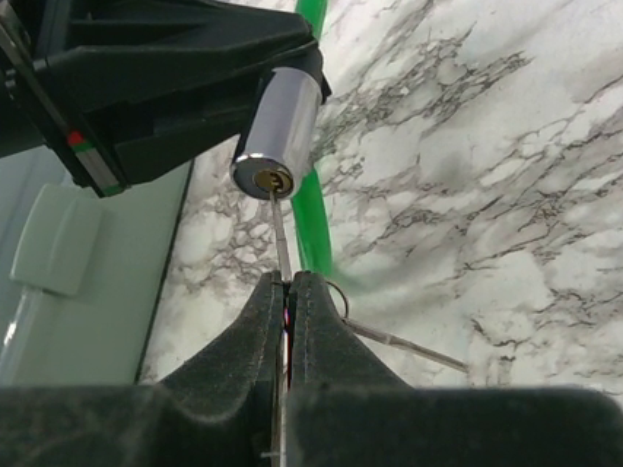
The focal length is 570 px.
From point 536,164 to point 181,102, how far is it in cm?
15.9

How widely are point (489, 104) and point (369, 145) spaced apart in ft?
0.304

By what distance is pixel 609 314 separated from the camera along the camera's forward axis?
0.681ft

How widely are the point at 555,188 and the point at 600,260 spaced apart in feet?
0.133

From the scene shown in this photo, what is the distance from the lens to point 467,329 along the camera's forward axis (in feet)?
0.842

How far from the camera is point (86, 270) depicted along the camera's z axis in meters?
0.510

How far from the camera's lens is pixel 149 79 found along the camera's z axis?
0.611 feet

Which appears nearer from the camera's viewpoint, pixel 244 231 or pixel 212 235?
pixel 244 231

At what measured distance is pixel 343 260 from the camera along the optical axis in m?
0.347

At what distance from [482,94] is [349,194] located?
10.6cm

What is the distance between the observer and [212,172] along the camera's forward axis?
57.1 cm

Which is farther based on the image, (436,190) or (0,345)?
(0,345)

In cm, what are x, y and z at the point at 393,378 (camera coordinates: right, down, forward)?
(1.2, 2.1, 8.2)

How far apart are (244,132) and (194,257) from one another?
370mm

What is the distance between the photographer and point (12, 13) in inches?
6.79

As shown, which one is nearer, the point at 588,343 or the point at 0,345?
the point at 588,343

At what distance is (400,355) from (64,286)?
1.068 feet

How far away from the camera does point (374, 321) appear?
12.12 inches

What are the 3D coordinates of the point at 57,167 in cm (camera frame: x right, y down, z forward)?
(-23.2, -6.1, 52.3)

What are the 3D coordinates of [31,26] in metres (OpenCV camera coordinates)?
(-0.098, -0.072, 0.198)

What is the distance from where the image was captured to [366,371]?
84 mm

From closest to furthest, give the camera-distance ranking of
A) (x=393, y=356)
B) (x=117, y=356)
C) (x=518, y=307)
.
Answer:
(x=518, y=307)
(x=393, y=356)
(x=117, y=356)

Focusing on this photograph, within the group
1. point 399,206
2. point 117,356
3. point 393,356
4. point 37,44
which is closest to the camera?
point 37,44
